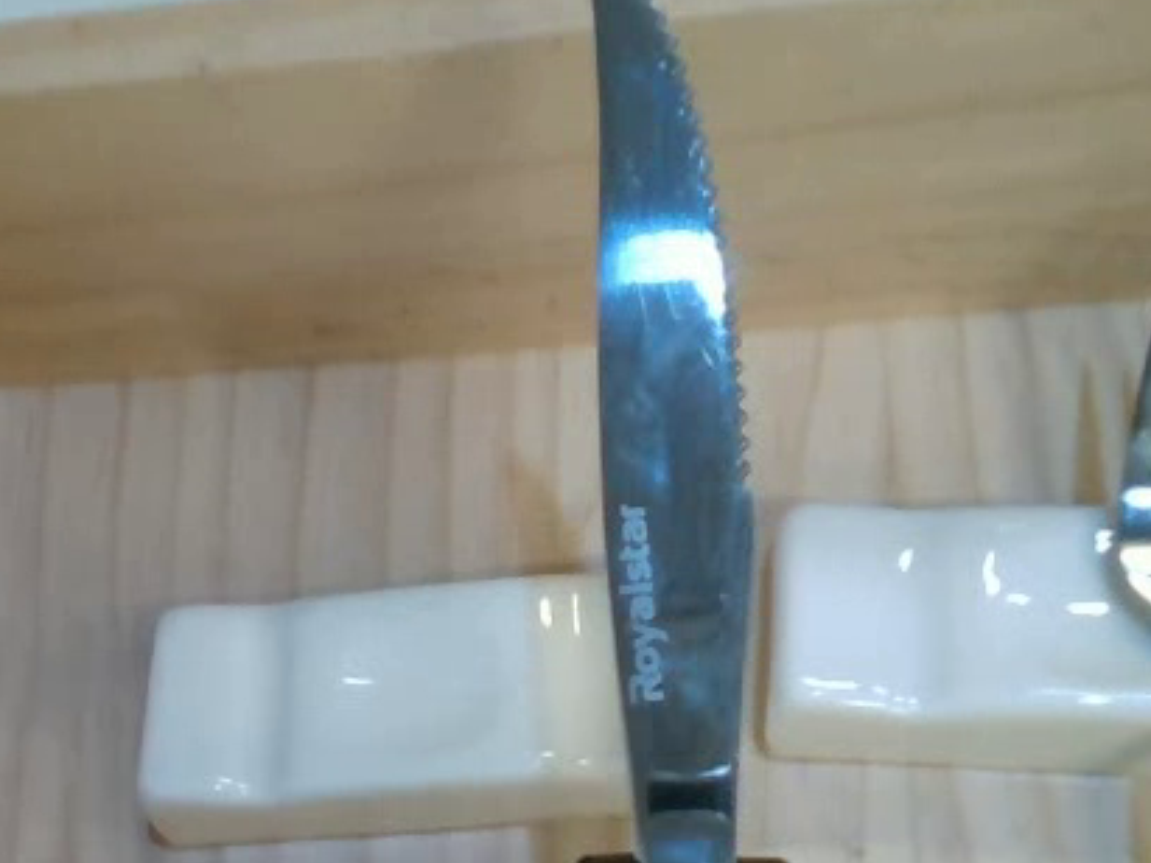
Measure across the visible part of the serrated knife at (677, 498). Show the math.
Actual span ≈ 1.4 cm
Endpoints: (607, 503), (749, 494)
Span in the image = sqrt((749 - 607)^2 + (503 - 494)^2) = 142 px
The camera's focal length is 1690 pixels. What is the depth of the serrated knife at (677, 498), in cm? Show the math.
Depth = focal length * actual span / span in the image = 1690 * 1.4 / 142 = 16.7 cm
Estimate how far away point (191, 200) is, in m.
0.300
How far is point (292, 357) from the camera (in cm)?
34.4
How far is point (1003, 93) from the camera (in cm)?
26.6
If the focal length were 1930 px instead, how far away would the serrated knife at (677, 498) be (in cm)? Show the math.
Depth = focal length * actual span / span in the image = 1930 * 1.4 / 142 = 19.0 cm
